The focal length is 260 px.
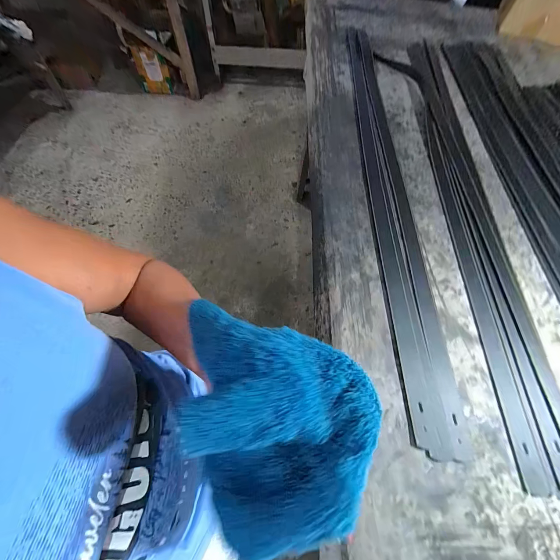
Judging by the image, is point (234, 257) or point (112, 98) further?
point (112, 98)

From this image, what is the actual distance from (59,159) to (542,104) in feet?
7.205

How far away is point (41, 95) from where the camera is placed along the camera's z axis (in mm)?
1807

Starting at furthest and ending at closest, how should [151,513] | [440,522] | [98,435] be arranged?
[440,522] > [151,513] > [98,435]

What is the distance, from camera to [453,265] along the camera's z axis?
1.641 ft

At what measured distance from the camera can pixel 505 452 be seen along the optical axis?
0.364 meters

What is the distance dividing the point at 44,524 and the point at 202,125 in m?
2.145

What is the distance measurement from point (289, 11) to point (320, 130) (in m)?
2.131

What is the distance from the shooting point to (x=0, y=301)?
0.171m

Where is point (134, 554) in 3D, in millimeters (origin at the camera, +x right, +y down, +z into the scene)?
(-135, 256, 243)

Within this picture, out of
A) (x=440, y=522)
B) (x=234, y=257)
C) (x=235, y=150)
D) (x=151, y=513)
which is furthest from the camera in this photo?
(x=235, y=150)

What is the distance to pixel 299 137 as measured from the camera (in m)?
1.850

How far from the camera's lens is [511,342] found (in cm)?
43.7

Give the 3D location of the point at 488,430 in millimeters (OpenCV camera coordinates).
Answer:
(300, 217, 376)

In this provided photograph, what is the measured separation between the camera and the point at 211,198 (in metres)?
1.544

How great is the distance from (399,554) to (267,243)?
4.036 ft

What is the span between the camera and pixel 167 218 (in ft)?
4.766

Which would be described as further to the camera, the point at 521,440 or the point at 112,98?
the point at 112,98

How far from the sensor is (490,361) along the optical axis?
0.419m

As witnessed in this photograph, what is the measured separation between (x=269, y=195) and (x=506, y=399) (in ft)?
4.698

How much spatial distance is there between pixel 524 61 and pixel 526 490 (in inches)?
46.07

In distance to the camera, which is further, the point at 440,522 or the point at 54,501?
the point at 440,522

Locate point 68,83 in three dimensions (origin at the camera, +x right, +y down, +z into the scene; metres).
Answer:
(-1.428, -1.327, 1.763)
